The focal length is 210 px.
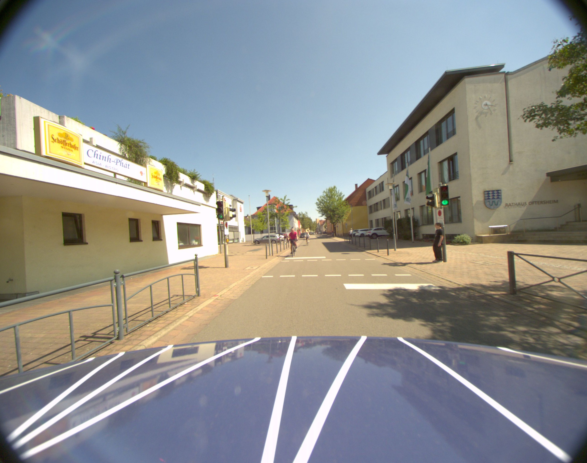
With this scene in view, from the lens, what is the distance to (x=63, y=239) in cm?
632

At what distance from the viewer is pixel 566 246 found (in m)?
10.6

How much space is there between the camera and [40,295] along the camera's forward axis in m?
5.61

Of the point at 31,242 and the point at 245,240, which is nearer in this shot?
the point at 31,242

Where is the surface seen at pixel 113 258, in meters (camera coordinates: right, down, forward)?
(-6.84, 0.93, 7.80)

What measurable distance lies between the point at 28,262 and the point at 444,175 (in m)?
23.5

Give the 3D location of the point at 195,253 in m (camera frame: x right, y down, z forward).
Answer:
(-6.55, 1.29, 13.62)

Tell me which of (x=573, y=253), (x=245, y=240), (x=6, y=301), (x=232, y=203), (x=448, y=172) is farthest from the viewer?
(x=245, y=240)

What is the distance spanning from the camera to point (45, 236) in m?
5.79

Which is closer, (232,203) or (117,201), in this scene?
(117,201)

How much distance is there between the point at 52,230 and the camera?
5.96 metres

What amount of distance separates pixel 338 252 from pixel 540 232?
42.7 ft

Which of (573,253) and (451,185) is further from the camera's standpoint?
(451,185)

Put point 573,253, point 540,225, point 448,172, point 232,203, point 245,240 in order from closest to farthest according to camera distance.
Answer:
point 573,253 < point 540,225 < point 448,172 < point 232,203 < point 245,240

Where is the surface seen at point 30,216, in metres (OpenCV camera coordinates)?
(-7.05, -0.47, 5.51)

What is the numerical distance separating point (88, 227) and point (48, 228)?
109 cm

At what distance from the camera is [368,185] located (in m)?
48.5

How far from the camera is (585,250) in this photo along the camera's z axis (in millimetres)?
9248

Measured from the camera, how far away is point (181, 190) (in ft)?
40.7

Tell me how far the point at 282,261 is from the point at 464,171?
14105 millimetres

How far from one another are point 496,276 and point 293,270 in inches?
264

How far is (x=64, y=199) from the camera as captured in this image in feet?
17.3

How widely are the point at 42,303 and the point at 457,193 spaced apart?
21.6m
